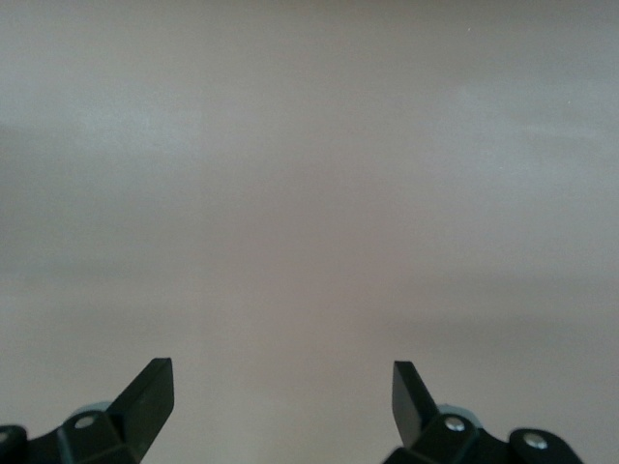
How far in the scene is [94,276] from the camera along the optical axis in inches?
22.01

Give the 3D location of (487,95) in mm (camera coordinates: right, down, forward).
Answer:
(244, -192, 516)

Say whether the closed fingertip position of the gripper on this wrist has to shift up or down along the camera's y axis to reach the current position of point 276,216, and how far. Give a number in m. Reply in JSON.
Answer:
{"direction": "up", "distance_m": 0.085}

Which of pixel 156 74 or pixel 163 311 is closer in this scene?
pixel 156 74

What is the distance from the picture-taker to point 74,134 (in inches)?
21.04

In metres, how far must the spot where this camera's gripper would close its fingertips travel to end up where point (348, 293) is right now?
0.397

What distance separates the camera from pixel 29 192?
1.791ft

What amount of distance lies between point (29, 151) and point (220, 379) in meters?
0.439

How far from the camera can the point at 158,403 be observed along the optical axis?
0.442ft

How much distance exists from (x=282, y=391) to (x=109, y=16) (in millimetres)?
596

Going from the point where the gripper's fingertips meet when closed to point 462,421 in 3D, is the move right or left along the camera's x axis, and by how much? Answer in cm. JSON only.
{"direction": "right", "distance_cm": 5.3}

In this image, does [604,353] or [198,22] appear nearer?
[198,22]

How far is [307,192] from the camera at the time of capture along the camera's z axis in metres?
0.537

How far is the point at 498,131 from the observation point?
0.521 meters

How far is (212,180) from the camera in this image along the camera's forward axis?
538mm

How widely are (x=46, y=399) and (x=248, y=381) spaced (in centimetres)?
32.2

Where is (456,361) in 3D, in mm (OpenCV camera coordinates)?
(219, 193, 563)

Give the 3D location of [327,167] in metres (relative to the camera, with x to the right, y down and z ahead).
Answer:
(0.022, -0.094, 0.533)

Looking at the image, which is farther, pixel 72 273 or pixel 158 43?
pixel 72 273

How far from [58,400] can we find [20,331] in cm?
12.4

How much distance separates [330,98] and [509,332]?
17.02 inches

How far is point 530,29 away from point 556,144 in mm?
161

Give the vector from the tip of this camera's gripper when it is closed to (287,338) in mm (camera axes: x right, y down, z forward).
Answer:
(-26, 99, 401)

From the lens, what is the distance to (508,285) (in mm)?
547

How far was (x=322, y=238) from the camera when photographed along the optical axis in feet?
1.788
